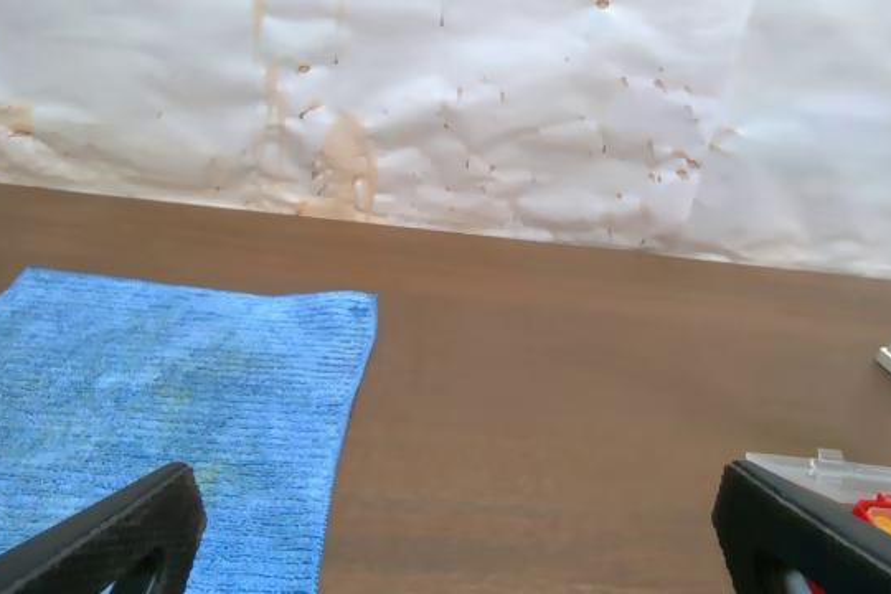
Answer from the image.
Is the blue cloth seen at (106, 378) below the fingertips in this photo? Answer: no
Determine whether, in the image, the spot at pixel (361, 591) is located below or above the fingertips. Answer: below
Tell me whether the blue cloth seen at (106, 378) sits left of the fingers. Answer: yes
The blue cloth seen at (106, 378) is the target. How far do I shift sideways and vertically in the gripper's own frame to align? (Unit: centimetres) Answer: left 23.4, down 12.7
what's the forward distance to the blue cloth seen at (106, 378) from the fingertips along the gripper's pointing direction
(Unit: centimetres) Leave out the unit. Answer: 20.1
